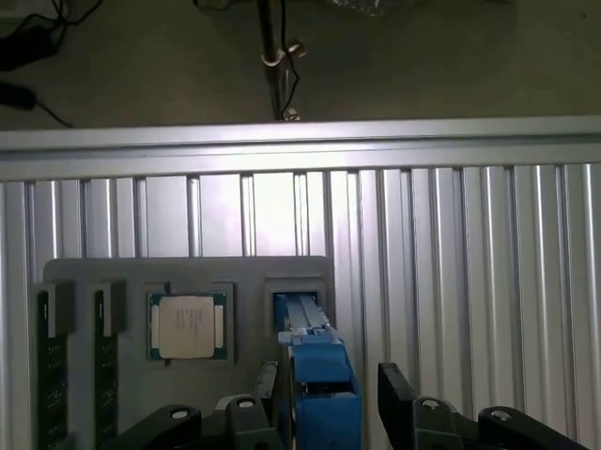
Question: Say the depth of the chip located at [186, 326]. I need it in cm. Round it.
Answer: 25 centimeters

Question: Pick the farther one: the tray located at [95, 274] or the disk located at [318, 370].
Answer: the tray

Question: what is distance between the disk located at [318, 370] and point [74, 350]
I need it in cm. Round it.
Answer: 23 centimeters

Question: Point [364, 64] and point [560, 226]: which one is nearer to the camera?
Answer: point [560, 226]

Question: What is the direct line distance between the chip located at [186, 326] and the tray located at [95, 274], in cm? Round it.
Answer: 8 centimeters

Question: Guess how far point [21, 262] is from the lens. I need it in cm. Round it.
Answer: 26 centimeters

Question: Compute the depth of point [74, 350] in camera coordinates. I need it in cm. Round it.
Answer: 26 centimeters

Question: What is the distance between the camera and point [369, 383], in cm? Round it.
Answer: 27 centimeters

